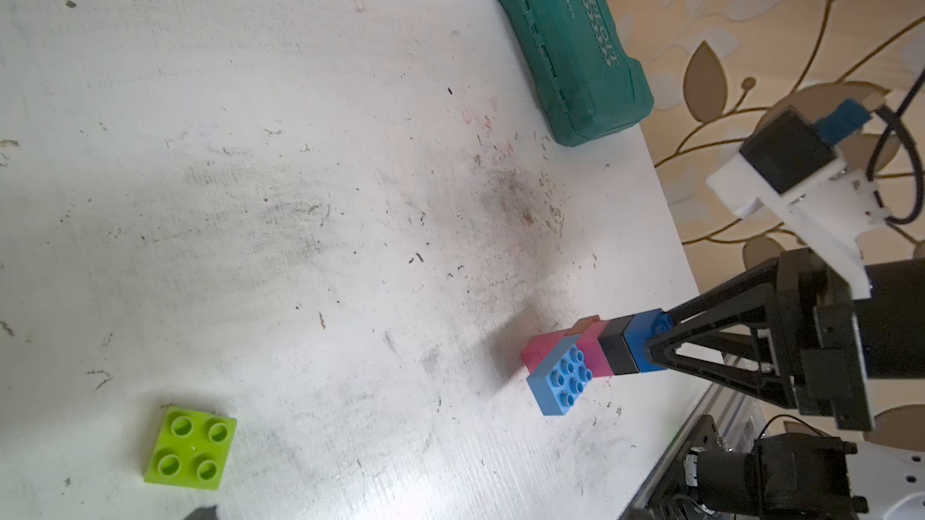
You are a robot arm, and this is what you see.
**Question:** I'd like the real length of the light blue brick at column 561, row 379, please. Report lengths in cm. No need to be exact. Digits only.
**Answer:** 5

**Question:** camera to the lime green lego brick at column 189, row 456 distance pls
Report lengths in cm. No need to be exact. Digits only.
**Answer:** 19

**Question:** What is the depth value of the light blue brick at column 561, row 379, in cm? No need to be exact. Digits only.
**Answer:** 30

